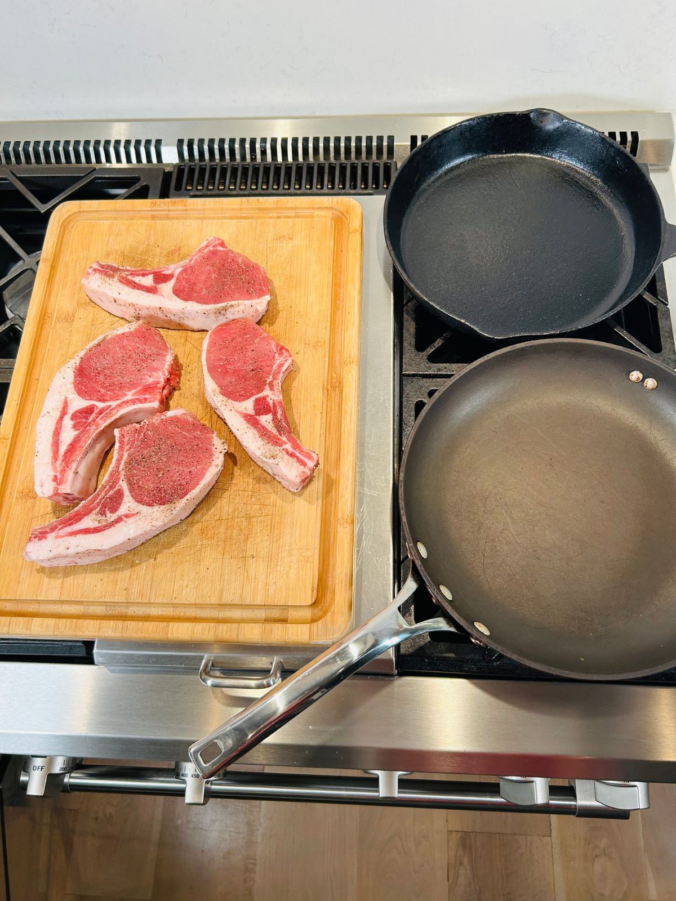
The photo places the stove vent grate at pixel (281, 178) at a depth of 92.4 centimetres.
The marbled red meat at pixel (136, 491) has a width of 8.4 centimetres.
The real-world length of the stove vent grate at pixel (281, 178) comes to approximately 25.8 centimetres.
